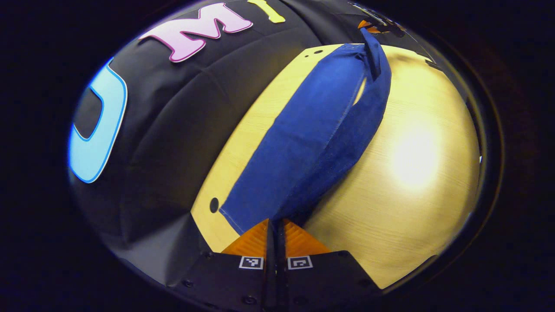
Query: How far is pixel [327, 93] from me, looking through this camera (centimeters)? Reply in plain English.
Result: Roughly 29.1 cm from the viewpoint.
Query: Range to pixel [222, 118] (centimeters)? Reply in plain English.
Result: It's roughly 38.0 cm from the lens.
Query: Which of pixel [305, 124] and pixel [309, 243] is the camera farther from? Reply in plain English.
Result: My answer is pixel [305, 124].
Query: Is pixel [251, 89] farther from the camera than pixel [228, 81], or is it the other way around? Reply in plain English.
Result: The more distant is pixel [251, 89].
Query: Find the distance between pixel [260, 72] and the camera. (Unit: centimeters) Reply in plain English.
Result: It's about 40.0 cm away.
